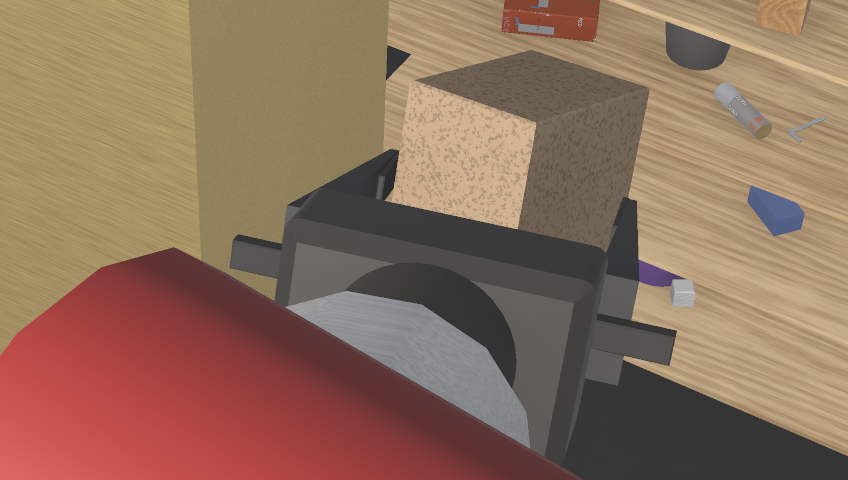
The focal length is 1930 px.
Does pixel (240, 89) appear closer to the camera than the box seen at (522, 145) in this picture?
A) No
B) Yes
A
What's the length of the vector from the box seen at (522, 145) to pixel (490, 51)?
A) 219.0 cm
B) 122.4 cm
B
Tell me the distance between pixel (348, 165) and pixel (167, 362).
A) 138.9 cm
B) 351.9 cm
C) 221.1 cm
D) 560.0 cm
A
